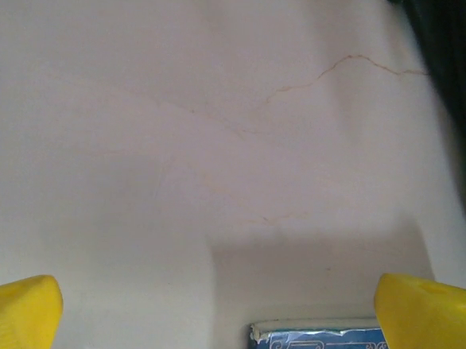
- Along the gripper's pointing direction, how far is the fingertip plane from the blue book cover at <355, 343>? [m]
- roughly 0.045 m
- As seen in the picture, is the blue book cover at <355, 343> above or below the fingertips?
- below
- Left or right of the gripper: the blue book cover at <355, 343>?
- right
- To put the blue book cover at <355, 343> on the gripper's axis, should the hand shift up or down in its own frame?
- down
